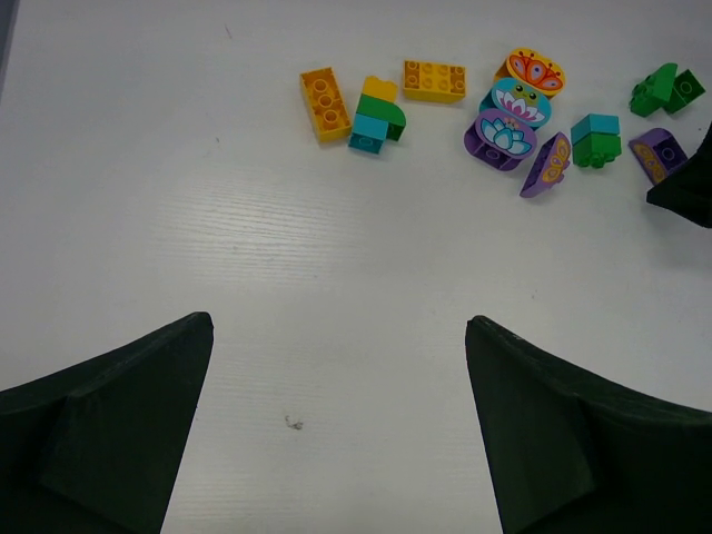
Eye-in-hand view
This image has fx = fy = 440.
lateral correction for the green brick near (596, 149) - right
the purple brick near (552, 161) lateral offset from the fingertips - right by 19 centimetres
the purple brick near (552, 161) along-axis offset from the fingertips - 26 centimetres
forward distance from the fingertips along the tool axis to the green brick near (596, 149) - 28 centimetres
